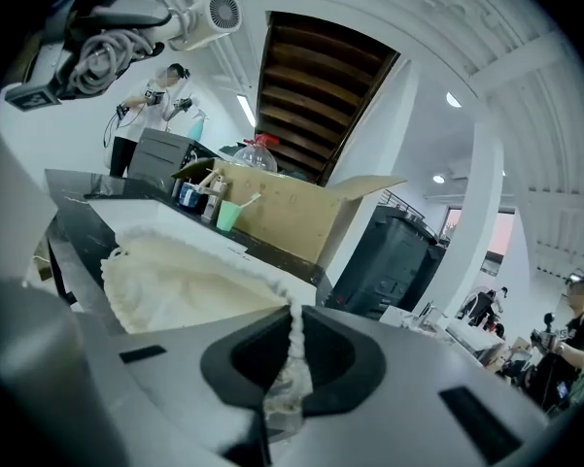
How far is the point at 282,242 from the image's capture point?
0.58m

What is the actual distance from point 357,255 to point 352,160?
1.02 m

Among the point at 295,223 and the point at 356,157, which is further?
the point at 356,157

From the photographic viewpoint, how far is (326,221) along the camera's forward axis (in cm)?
53.3

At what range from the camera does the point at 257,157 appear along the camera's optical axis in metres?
0.67

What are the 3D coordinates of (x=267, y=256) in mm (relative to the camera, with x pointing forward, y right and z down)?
(449, -75, 73)

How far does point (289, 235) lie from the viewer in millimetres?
565

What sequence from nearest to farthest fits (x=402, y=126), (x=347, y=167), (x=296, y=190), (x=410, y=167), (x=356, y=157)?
1. (x=296, y=190)
2. (x=402, y=126)
3. (x=356, y=157)
4. (x=347, y=167)
5. (x=410, y=167)

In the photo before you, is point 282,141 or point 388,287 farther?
point 282,141

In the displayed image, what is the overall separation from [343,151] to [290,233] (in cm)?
217.6

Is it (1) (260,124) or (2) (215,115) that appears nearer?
(1) (260,124)

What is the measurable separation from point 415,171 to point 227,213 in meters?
6.68

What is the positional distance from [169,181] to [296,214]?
0.75 meters

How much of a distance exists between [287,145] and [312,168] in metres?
0.56

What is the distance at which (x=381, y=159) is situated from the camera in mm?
700

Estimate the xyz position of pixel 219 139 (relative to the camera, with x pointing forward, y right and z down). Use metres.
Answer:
(2.909, -1.725, -2.209)

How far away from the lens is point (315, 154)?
2.10 metres

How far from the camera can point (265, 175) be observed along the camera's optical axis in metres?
0.51

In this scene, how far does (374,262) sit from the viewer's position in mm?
863

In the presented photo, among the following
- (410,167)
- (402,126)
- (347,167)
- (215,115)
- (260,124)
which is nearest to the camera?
(402,126)

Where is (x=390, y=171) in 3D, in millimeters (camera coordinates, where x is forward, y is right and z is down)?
(708, 562, -359)

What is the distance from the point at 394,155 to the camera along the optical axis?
69.1 cm

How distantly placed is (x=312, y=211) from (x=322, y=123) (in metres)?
1.79
